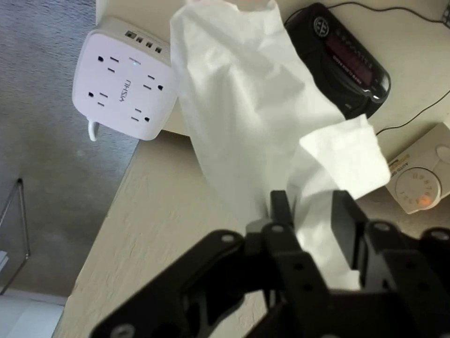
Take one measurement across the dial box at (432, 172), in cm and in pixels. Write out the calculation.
True span ≈ 7.3 cm
Edge pixels: (411, 146), (449, 194)
Apparent span = √((449 − 411)² + (194 − 146)²) = 61 px
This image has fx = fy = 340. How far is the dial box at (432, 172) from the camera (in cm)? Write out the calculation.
Depth = focal length × true span / apparent span = 340 × 7.3 / 61 = 40.7 cm
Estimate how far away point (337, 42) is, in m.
0.341
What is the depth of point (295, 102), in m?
0.181
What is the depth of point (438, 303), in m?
0.083
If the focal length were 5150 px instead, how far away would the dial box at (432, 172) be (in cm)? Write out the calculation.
Depth = focal length × true span / apparent span = 5150 × 7.3 / 61 = 616.3 cm
